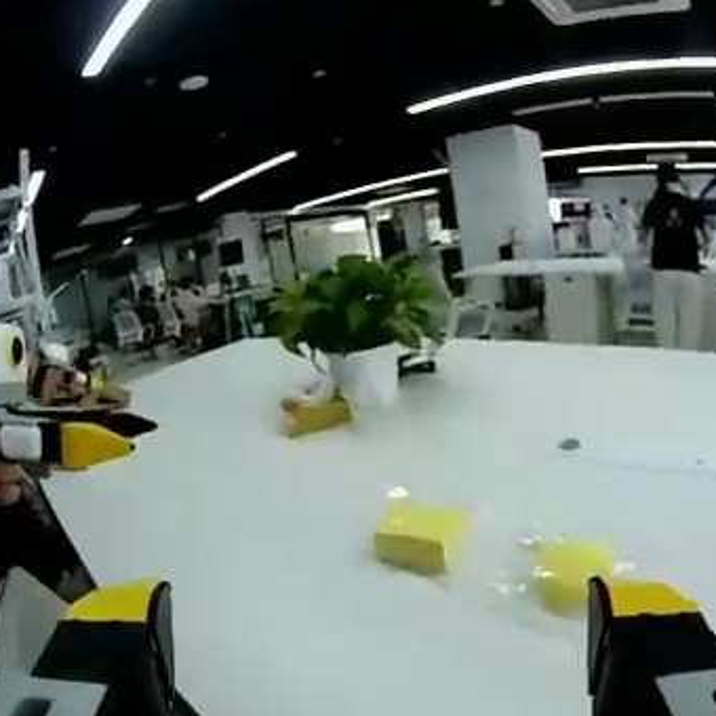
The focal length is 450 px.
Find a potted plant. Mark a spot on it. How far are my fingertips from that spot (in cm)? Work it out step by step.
Where the fingertips would meet: at (417, 570), depth ≈ 12.8 cm
Potted plant: at (350, 314), depth ≈ 79.7 cm
Ahead = object depth - fingertip depth = 79.7 - 12.8 = 66.9 cm
Right of the fingertips ≈ -6.5 cm
Down from the fingertips ≈ -19.1 cm
Straight-line distance = √(ahead² + right² + down²) = √(66.9² + (-6.5)² + (-19.1)²) = 69.9 cm
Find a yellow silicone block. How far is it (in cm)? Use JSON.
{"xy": [422, 535], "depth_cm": 44.9}
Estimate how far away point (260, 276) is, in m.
5.734
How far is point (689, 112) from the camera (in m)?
3.928
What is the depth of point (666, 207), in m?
2.199
